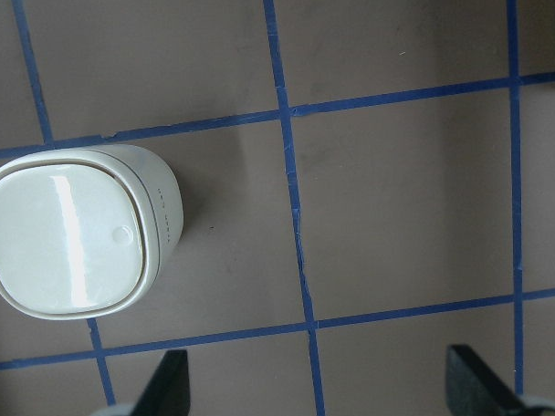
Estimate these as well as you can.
| the point at [224, 210] range from camera | 453 millimetres |
| the point at [461, 221] z distance from camera | 456 millimetres |
| estimated 3D distance, the point at [365, 211] to the point at [306, 265] | 89 millimetres |
